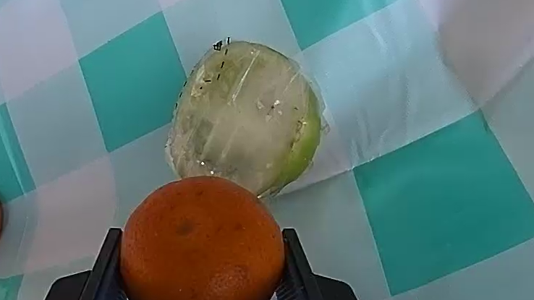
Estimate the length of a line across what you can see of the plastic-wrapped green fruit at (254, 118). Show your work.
Actual size ≈ 5.6 cm
Endpoints: (177, 99), (321, 135)
Size in the image = √((321 - 177)² + (135 - 99)²) = 148 px
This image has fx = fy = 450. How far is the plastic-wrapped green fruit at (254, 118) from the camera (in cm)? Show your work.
Depth = focal length · actual size / size in the image = 450 · 5.6 / 148 = 17.0 cm
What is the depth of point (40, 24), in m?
0.247
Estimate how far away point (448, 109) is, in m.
0.154
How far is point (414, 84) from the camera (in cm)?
16.4
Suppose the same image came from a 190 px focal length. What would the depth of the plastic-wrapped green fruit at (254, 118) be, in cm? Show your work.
Depth = focal length · actual size / size in the image = 190 · 5.6 / 148 = 7.2 cm
